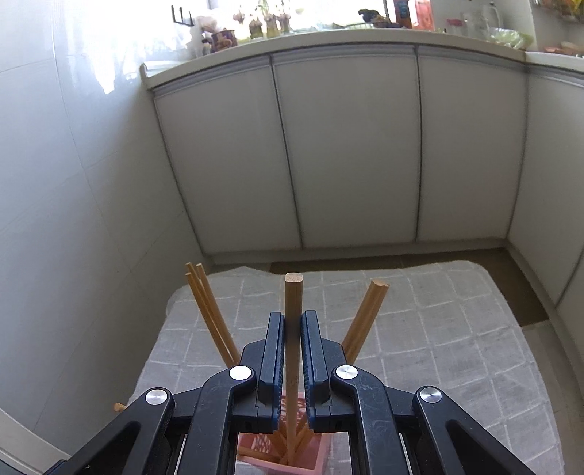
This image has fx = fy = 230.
The direct distance between the spot at pixel (158, 303) and the cluttered counter at (365, 37) works out to 0.995 metres.
Comparing the spot at pixel (494, 368) and the spot at pixel (430, 114), the more distant object is the spot at pixel (430, 114).
The range from the camera to the cluttered counter at (365, 37) is 0.525 metres.
Measured from the camera, the spot at pixel (285, 206) is 0.867 metres away.
